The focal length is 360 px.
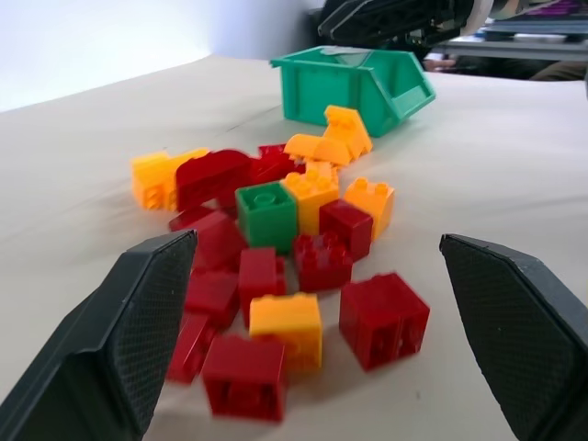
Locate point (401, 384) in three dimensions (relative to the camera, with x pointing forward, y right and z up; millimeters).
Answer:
(162, 48, -74)

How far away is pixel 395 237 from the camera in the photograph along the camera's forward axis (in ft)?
0.855

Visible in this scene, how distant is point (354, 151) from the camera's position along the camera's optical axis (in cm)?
34.3

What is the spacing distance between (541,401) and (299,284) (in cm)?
15.3

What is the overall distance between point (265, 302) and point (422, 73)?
41.3cm

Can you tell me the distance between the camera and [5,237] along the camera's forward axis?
0.274m

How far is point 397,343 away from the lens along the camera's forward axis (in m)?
0.161

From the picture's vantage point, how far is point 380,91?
15.42 inches

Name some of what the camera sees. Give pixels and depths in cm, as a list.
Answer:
- teal bin (367, 82): 39.6 cm

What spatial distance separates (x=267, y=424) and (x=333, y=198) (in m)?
0.142

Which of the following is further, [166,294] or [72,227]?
[72,227]

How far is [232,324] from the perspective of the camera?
0.619 ft

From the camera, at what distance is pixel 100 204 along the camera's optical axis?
310 millimetres

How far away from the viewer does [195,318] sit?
0.563ft

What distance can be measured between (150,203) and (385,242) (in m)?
0.185

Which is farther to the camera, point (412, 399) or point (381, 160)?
point (381, 160)

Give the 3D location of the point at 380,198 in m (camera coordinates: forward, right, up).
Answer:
(0.246, 0.059, 0.016)
